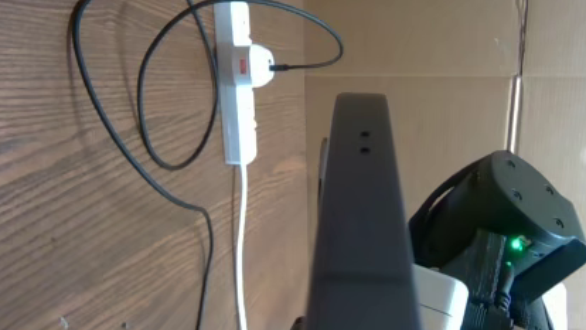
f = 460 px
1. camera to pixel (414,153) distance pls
Depth: 98.7 cm.
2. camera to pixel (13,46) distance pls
Depth: 30.1 cm.
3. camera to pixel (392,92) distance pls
Depth: 97.6 cm.
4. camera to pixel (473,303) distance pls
Depth: 15.0 cm.
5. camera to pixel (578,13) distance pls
Depth: 85.0 cm.
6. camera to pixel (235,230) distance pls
Depth: 64.8 cm.
